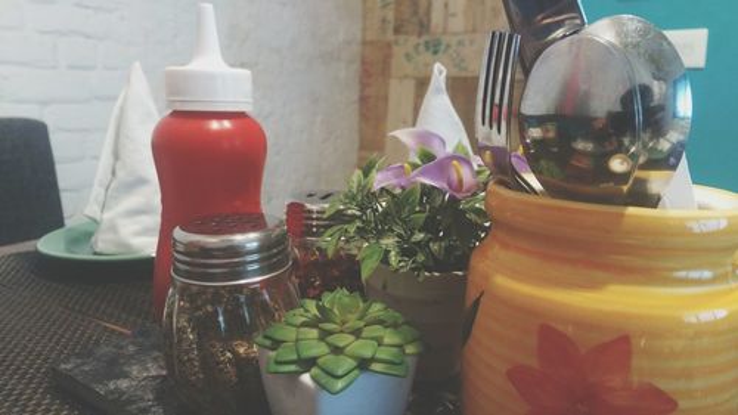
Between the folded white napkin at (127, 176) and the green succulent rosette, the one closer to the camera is the green succulent rosette.
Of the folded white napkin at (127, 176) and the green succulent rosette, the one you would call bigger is the folded white napkin.
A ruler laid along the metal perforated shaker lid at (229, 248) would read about 6.0 cm.
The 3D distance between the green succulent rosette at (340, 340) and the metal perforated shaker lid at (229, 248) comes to 7.9 cm.
